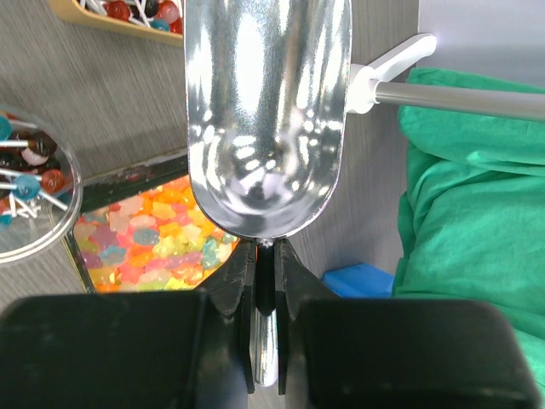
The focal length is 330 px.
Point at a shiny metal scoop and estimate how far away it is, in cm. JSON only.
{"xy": [267, 61], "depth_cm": 12.1}
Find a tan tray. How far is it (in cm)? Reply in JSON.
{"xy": [82, 17], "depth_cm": 18.6}
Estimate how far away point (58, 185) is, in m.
0.208
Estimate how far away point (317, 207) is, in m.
0.135
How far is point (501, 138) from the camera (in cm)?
35.5
